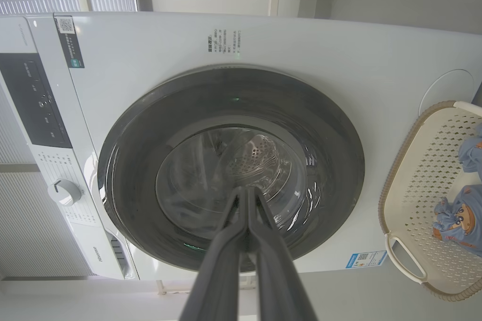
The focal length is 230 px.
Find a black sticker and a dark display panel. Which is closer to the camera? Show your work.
Black sticker: at (69, 40), depth ~ 31.1 cm
Dark display panel: at (31, 99), depth ~ 35.6 cm
Depths: 31.1 < 35.6
Closer: black sticker
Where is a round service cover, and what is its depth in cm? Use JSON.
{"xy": [446, 92], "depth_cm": 39.5}
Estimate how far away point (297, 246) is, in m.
0.535
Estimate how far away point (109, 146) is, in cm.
34.9
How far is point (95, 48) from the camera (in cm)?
32.1
